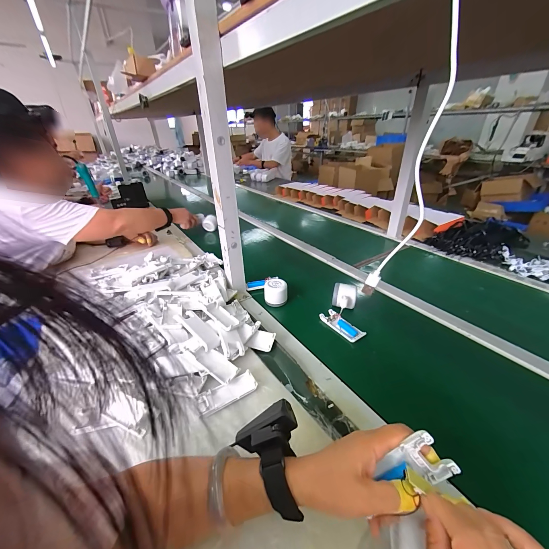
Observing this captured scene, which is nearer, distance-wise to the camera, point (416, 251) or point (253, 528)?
point (253, 528)

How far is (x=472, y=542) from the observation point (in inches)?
6.80

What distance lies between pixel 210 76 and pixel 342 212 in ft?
3.113

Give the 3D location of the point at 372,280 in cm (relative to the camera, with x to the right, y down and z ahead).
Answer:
(11.9, 0.8, 30.8)

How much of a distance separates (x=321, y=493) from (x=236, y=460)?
9.8cm

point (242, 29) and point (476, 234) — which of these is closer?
point (242, 29)

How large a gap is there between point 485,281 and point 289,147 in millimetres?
2065

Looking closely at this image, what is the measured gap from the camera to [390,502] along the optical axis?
0.214 meters

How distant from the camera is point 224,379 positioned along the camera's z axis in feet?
1.460

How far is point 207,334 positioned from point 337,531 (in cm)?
33.6

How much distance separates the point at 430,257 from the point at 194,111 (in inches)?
81.95

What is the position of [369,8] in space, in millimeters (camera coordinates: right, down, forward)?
(92, -256, 245)

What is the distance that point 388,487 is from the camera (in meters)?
0.221

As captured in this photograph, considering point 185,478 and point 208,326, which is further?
point 208,326

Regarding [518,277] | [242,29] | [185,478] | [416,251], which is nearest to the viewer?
[185,478]

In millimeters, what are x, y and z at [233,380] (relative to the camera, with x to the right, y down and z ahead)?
(-72, 185, 444)

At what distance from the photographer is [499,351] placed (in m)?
0.511

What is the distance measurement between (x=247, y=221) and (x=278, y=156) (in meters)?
1.489

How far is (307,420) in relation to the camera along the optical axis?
0.391 metres

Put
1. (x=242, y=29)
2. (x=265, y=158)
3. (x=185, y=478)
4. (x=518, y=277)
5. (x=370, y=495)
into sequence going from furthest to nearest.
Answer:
1. (x=265, y=158)
2. (x=518, y=277)
3. (x=242, y=29)
4. (x=185, y=478)
5. (x=370, y=495)

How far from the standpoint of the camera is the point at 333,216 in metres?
1.279

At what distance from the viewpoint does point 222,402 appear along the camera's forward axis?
0.413 m

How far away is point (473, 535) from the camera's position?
0.577 ft
